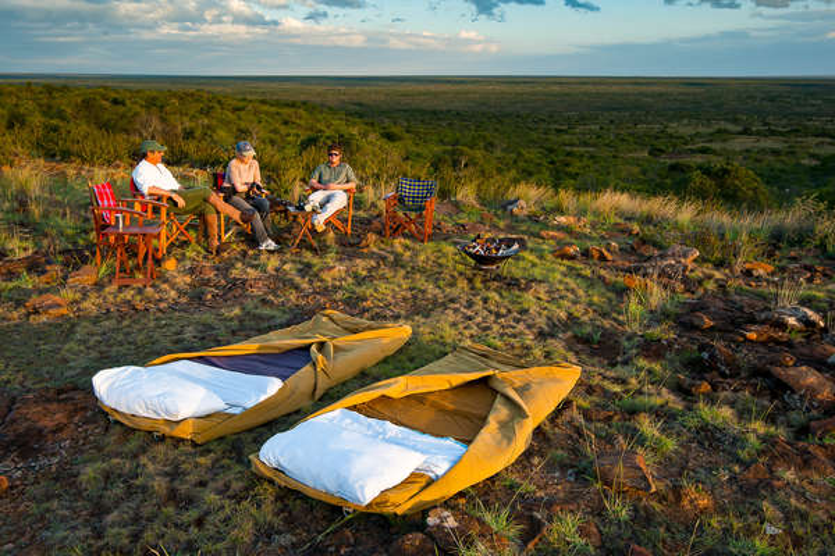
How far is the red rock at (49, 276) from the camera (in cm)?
537.5
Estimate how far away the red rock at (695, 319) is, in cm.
494.1
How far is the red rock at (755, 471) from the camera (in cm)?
299.0
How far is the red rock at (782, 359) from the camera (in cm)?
408.6
